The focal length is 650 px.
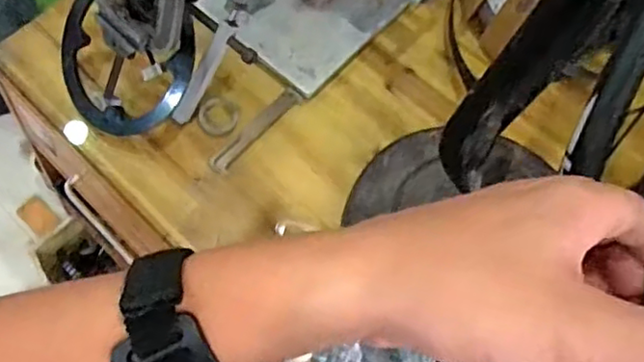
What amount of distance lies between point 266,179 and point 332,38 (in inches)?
7.87

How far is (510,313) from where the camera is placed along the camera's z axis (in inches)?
8.58

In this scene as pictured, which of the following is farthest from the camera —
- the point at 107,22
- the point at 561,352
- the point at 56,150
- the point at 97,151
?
the point at 56,150

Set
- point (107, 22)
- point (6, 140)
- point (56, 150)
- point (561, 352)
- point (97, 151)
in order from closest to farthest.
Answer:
point (561, 352) < point (107, 22) < point (97, 151) < point (56, 150) < point (6, 140)

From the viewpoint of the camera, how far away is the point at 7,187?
1539 millimetres

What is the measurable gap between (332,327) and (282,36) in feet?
1.975

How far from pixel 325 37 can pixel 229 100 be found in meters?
0.144

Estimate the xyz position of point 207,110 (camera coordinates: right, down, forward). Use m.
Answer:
(-0.131, -0.081, 0.728)

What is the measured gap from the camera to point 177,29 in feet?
1.947

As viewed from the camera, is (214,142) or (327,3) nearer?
(214,142)

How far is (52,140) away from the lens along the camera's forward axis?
772 millimetres

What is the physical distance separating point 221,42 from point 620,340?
52.3 centimetres

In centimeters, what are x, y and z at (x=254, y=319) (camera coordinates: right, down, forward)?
(-2.4, 4.8, 23.0)

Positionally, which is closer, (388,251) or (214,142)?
(388,251)

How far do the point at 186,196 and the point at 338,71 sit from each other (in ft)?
0.773

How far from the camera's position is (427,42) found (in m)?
0.823

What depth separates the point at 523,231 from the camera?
0.763 ft

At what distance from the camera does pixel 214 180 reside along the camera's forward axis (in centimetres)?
71.0

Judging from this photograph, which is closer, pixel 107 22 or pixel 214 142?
pixel 107 22

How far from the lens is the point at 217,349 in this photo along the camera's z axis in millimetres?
233

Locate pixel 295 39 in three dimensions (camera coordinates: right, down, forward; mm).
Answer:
(-33, -171, 783)

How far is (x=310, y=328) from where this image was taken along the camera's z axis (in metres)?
0.227

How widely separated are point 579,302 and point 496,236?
30 mm
